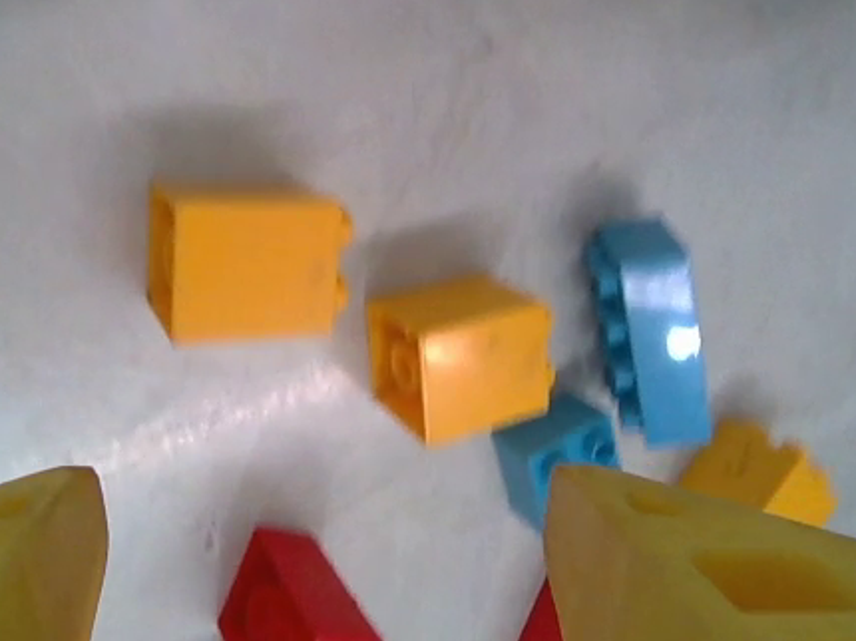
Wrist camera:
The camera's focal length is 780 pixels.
left or right for the yellow brick at (245, 263)

Left.

Say the move that gets the fingers lined up with the red brick at (299, 614).

0.5 centimeters left, 9.7 centimeters down.

